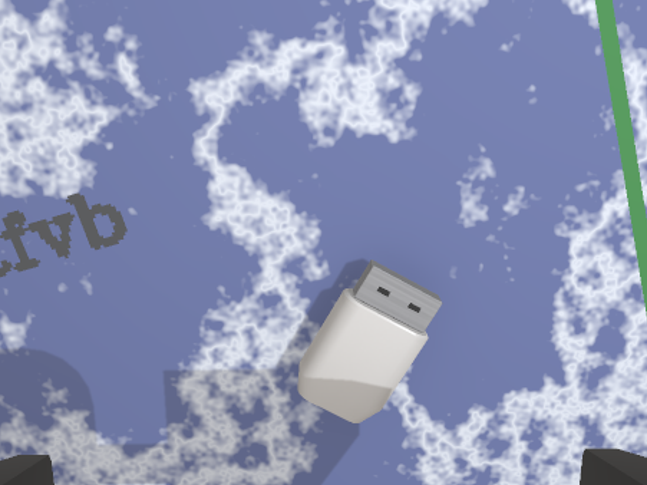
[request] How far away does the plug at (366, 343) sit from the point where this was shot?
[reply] Around 17.0 cm.
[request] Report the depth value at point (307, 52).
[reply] Around 15.9 cm.
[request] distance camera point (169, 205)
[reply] Around 16.9 cm.
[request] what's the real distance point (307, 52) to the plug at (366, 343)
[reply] Around 7.0 cm.
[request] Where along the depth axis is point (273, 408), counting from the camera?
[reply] Around 18.6 cm.
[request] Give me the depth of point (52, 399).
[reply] Around 18.4 cm.
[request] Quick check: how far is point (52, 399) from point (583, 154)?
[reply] Around 14.8 cm.
